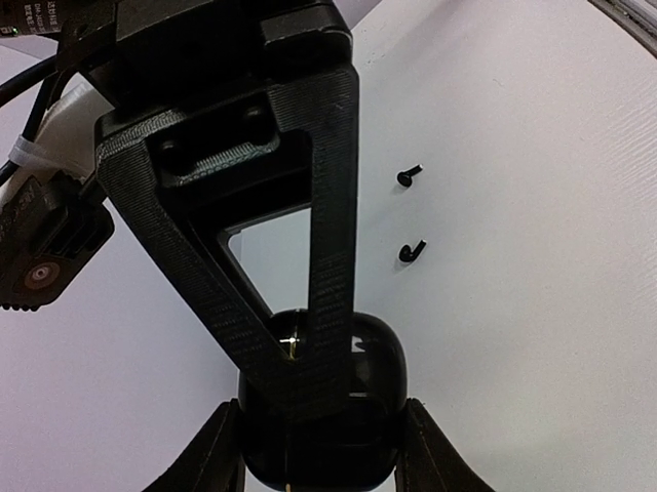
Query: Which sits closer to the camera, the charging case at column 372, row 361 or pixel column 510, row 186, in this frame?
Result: the charging case at column 372, row 361
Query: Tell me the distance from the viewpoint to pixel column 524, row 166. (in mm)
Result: 273 mm
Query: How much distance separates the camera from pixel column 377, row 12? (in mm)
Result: 561 mm
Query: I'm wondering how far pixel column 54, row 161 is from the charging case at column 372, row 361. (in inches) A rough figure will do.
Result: 4 in
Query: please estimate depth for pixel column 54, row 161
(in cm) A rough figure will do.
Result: 9 cm
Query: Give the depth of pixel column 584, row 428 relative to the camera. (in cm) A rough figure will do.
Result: 17 cm
